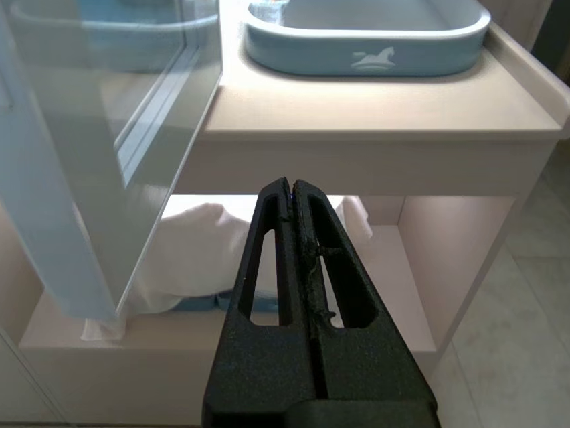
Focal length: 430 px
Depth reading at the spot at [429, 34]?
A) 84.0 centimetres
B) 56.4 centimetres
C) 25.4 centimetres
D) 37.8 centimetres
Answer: B
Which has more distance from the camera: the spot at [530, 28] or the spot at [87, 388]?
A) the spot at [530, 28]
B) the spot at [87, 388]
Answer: A
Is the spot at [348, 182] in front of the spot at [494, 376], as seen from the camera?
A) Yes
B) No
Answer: A
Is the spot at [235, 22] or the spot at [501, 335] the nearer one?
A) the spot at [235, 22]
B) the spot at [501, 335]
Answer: A
